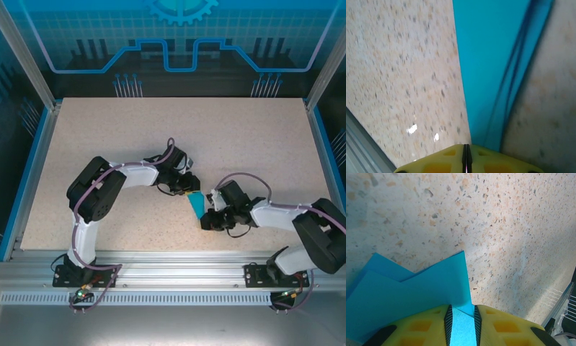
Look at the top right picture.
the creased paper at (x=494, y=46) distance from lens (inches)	3
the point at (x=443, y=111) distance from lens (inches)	4
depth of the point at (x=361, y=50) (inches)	7
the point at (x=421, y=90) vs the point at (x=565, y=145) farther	point at (x=421, y=90)
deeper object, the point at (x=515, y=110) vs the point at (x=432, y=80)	point at (x=432, y=80)
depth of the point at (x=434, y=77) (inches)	4
